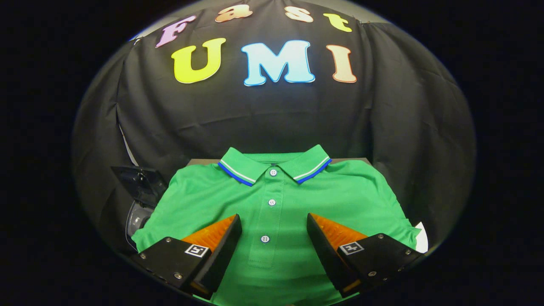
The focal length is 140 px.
Question: What's the depth of pixel (x=164, y=174) in this frame? Use cm.
Answer: 73.6 centimeters

Question: What's the depth of pixel (x=231, y=156) in this frame? Use cm.
Answer: 22.0 centimeters

Question: What's the depth of pixel (x=196, y=211) in this frame? Use cm.
Answer: 14.2 centimeters

Question: What's the depth of pixel (x=355, y=234) in this frame? Use cm.
Answer: 8.3 centimeters

Question: What's the depth of pixel (x=191, y=213) in this frame? Use cm.
Answer: 13.9 centimeters

